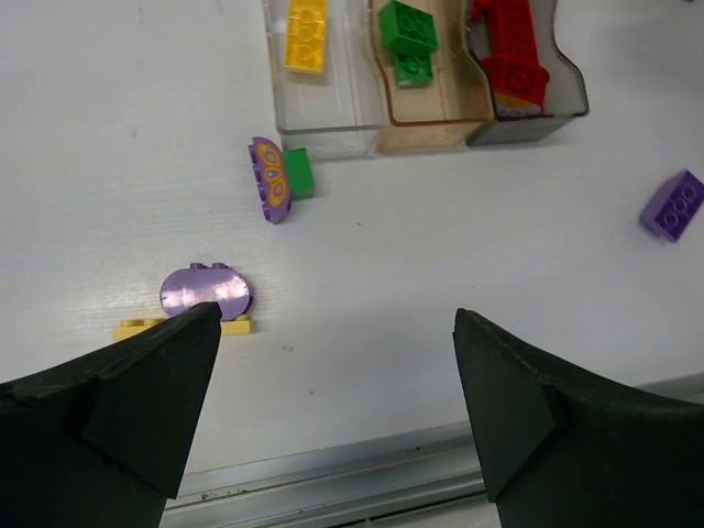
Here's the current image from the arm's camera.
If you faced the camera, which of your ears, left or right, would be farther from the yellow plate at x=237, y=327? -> Left
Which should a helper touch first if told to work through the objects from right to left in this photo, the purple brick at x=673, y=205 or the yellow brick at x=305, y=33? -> The purple brick
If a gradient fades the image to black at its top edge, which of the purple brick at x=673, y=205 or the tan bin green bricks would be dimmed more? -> The tan bin green bricks
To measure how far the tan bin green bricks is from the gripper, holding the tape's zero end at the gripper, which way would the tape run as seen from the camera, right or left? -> Right
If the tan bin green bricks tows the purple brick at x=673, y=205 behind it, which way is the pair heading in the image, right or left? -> Left
